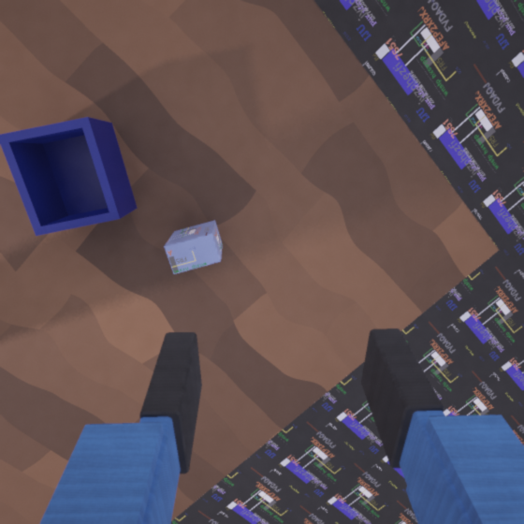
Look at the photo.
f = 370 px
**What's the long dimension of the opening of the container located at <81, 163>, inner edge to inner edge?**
7 cm.

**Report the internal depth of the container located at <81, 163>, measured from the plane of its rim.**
6 cm.

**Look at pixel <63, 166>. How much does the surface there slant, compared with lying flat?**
0°.

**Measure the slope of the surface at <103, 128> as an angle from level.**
90°.

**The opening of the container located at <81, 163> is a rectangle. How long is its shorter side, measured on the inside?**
6 cm.

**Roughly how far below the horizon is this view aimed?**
73°.

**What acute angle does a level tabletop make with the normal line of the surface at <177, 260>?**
90°.

